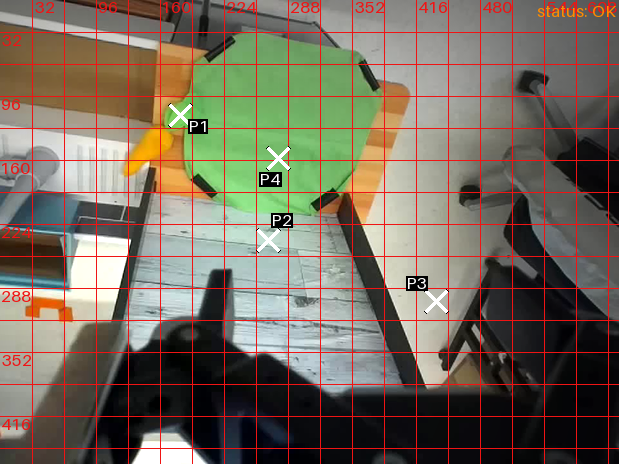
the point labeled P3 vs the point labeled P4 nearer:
point labeled P4
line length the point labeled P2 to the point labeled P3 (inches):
46.5
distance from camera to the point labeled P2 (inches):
30.3
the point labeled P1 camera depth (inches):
28.7
